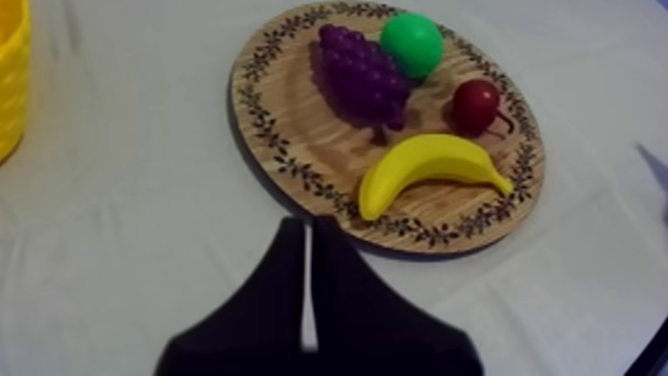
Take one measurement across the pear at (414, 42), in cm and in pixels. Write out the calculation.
Actual span ≈ 6.8 cm
Endpoints: (393, 17), (436, 68)
Span in pixels = √((436 − 393)² + (68 − 17)²) = 67 px
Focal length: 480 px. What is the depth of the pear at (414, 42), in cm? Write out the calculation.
Distance from the camera = focal length × actual span ÷ span in pixels = 480 × 6.8 ÷ 67 = 48.7 cm
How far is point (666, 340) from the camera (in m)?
0.33
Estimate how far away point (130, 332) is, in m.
0.29
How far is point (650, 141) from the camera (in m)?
0.52
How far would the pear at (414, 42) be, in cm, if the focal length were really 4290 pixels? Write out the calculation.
Distance from the camera = focal length × actual span ÷ span in pixels = 4290 × 6.8 ÷ 67 = 435.4 cm
